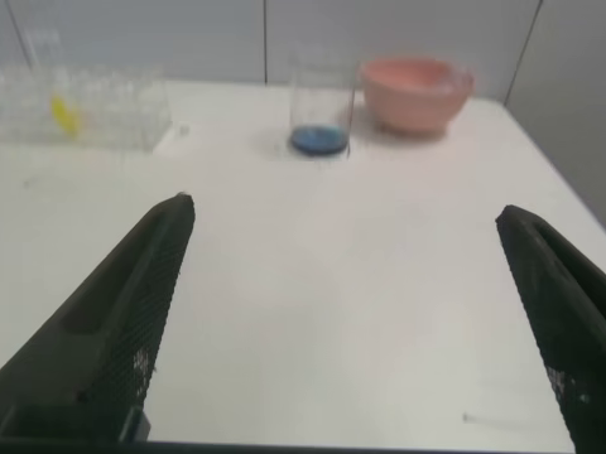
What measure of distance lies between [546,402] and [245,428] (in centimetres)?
18.3

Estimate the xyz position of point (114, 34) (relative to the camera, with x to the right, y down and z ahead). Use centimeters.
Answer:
(-30.0, -30.6, 65.6)

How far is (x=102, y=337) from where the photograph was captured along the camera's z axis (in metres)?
0.074

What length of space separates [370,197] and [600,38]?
1.583ft

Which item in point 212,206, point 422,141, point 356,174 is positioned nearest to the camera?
point 212,206

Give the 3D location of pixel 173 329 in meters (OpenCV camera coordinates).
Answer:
(-0.090, 0.071, 0.285)

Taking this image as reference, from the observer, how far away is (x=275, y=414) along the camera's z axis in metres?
0.238

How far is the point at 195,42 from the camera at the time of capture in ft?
2.148

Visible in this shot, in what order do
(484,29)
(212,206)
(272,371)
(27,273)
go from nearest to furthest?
(272,371) < (27,273) < (212,206) < (484,29)

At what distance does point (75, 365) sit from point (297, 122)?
0.443m

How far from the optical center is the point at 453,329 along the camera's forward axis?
0.290 meters

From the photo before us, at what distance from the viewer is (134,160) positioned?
0.472m

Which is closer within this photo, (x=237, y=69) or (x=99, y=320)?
(x=99, y=320)

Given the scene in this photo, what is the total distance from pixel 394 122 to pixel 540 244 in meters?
0.450

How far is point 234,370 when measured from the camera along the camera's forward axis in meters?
0.261

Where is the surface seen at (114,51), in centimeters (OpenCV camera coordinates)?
(-30.7, -28.6, 67.1)

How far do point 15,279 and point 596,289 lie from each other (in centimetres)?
37.1

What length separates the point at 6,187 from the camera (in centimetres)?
42.3

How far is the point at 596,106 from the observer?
66.0 cm

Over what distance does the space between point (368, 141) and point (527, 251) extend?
1.446 feet

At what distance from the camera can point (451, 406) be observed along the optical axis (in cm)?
24.4

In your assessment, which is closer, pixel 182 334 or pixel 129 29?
pixel 182 334
